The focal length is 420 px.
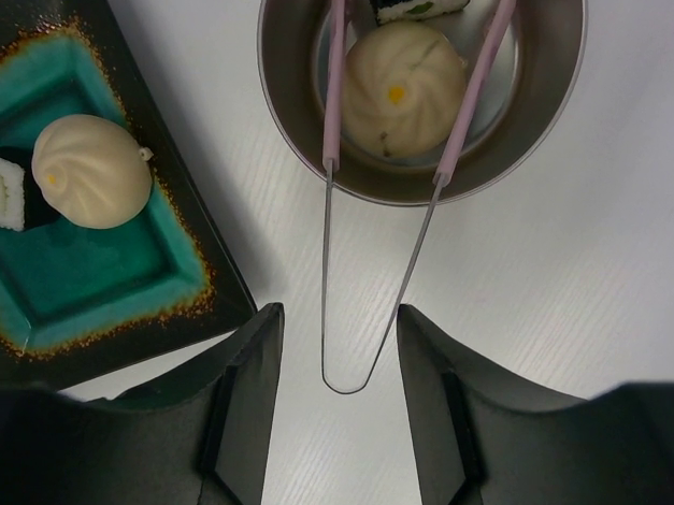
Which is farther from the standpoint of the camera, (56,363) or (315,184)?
(56,363)

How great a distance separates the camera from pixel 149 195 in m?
0.234

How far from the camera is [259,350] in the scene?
10.7 cm

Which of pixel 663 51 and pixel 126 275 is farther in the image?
pixel 126 275

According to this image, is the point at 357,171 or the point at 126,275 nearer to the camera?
the point at 357,171

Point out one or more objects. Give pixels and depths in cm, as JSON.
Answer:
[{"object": "lunch box", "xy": [288, 100], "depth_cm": 17.6}]

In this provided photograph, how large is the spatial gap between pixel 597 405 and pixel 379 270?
202 millimetres

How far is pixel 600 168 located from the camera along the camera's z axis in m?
0.205

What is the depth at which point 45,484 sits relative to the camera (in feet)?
0.121

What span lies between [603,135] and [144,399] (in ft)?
0.734

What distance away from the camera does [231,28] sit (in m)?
0.217

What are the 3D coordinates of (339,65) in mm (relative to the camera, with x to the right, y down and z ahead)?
(1, -71, 159)

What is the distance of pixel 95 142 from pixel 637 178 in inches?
10.50

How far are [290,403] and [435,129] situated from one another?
0.195 meters

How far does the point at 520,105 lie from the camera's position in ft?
0.593

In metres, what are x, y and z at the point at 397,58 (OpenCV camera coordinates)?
(0.025, -0.082, 0.177)

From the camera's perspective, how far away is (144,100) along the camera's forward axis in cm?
21.4

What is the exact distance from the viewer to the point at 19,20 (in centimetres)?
21.6
